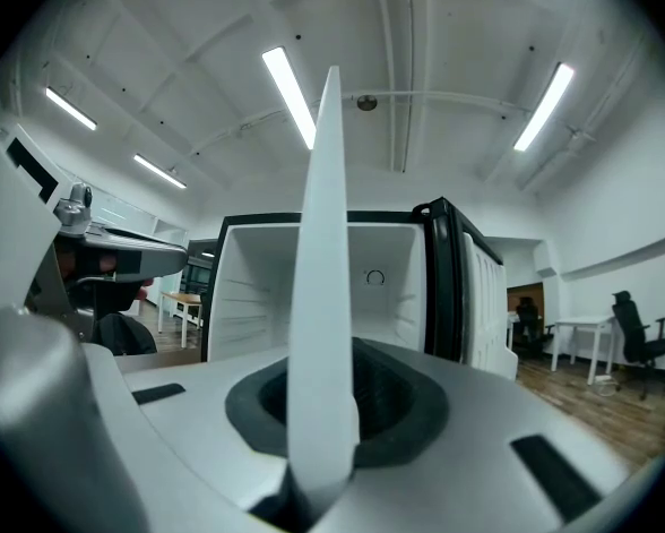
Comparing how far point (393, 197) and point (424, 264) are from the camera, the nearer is point (424, 264).
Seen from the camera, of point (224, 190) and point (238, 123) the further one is point (224, 190).
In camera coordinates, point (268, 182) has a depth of 3.30 m.
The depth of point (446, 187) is 2.36 m.
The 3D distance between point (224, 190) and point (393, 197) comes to 3.96 m.
